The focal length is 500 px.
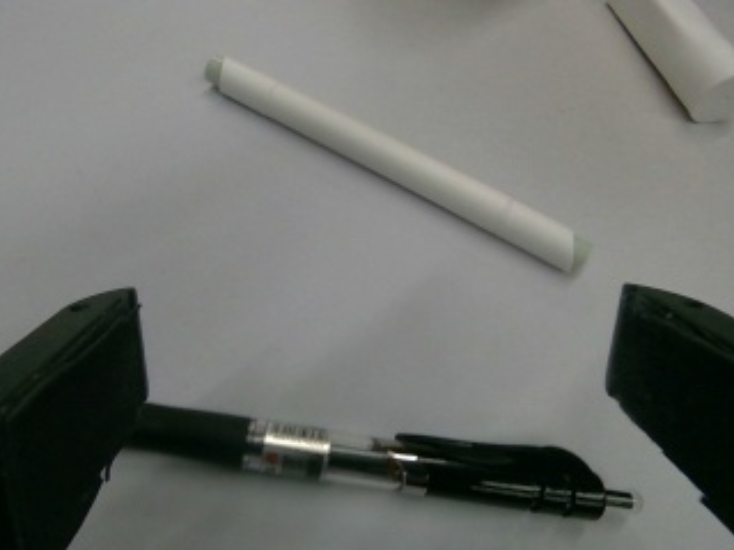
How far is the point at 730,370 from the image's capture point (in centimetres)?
7.2

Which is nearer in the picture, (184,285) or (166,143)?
(184,285)

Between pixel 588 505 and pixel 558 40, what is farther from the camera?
pixel 558 40

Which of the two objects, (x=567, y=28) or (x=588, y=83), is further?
(x=567, y=28)

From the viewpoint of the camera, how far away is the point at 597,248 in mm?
174

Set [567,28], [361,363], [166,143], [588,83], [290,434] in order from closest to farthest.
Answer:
[290,434], [361,363], [166,143], [588,83], [567,28]

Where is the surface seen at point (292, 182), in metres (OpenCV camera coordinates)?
(-0.025, -0.031, 0.165)

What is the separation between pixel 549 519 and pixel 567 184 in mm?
115

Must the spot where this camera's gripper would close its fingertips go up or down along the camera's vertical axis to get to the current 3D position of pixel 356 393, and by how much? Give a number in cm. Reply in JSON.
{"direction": "down", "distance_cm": 2.5}

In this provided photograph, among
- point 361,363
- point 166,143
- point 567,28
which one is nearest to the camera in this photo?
point 361,363

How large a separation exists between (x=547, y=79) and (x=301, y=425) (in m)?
0.181

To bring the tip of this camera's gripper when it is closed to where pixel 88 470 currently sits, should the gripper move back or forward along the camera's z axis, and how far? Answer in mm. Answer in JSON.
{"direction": "back", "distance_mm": 48}

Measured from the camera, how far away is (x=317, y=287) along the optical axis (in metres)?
0.146

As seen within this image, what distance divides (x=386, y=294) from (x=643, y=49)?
0.186m

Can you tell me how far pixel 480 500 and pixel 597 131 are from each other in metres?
0.155

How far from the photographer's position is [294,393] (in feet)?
0.422

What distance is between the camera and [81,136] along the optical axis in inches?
6.27

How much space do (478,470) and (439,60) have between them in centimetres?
16.7

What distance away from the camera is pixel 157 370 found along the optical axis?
0.409ft

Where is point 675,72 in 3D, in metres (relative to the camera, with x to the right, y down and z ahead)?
(0.129, -0.086, 0.220)

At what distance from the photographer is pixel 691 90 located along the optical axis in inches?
8.41

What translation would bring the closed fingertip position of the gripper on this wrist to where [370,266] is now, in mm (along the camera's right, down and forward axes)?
(1, -9, 40)

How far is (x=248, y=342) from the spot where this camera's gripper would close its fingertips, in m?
0.040

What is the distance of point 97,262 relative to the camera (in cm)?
13.7

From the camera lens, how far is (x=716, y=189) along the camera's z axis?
20.0 centimetres

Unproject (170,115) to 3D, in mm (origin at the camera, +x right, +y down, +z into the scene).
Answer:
(-70, -57, 171)

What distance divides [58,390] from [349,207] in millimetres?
116
